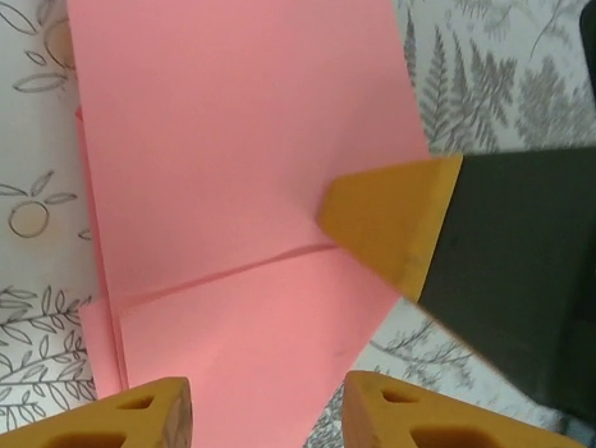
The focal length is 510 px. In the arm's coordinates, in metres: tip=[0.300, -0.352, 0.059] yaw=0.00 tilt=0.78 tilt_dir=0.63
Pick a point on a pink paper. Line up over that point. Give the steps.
Pink paper: at (237, 96)
Where the gripper would land: (163, 349)
Gap right in the picture ≈ 0.023 m
Gap up in the picture ≈ 0.066 m
Picture right, in the arm's axes = (cos(yaw), sin(yaw)) = (cos(0.00), sin(0.00)) = (1.000, 0.000)
Picture up, in the arm's axes = (-sin(yaw), cos(yaw)) = (0.000, 1.000)
Move = gap right × picture right + gap up × picture up = 0.023 × (1.000, 0.000) + 0.066 × (0.000, 1.000) = (0.023, 0.066) m
Goal = tip + move = (0.300, -0.352) + (0.023, 0.066) = (0.323, -0.286) m
Distance to move = √(0.023² + 0.066²) = 0.070 m
Lined up already (within 0.02 m)? 0.070 ≥ 0.02, so no
